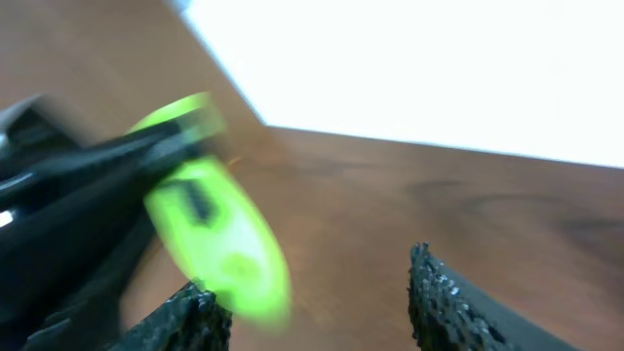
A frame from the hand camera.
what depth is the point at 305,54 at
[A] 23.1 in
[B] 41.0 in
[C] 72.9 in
A
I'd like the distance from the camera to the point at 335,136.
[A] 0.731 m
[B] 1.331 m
A
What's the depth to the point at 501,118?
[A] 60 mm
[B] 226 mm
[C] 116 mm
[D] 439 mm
D
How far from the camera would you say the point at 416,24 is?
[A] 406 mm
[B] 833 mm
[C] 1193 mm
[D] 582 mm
A
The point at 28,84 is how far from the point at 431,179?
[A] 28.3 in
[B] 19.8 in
A
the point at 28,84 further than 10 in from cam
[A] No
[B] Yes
B
